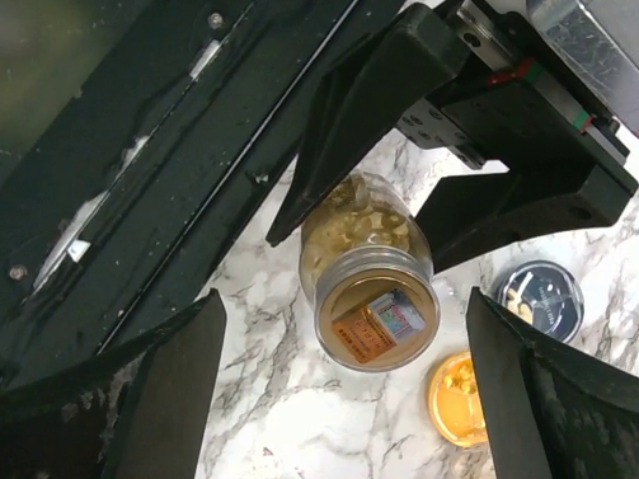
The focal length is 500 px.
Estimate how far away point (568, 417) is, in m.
0.077
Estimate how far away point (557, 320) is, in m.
0.405
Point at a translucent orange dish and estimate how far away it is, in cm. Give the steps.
Pixel: (455, 407)
Opposite edges: (444, 360), (463, 447)
Size in the image = √((463 − 444)² + (447 − 360)²) = 89 px
Real size ≈ 6.8 cm
Depth = focal length × real size ÷ size in the image = 500 × 6.8 ÷ 89 = 38.2 cm
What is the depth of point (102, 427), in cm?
8.1
